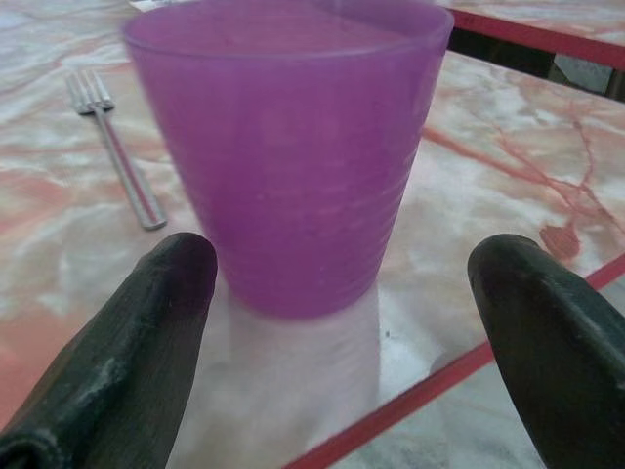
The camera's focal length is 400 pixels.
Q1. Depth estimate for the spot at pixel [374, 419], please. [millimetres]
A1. 107 mm.

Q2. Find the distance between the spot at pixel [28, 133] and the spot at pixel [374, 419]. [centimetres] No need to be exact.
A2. 25 cm.

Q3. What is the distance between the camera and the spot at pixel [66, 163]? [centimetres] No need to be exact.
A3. 21 cm.

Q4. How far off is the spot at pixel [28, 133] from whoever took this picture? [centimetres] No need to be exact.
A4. 24 cm.

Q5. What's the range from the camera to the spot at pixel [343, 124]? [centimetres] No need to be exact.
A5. 8 cm.

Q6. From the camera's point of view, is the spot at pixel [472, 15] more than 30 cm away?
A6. Yes.

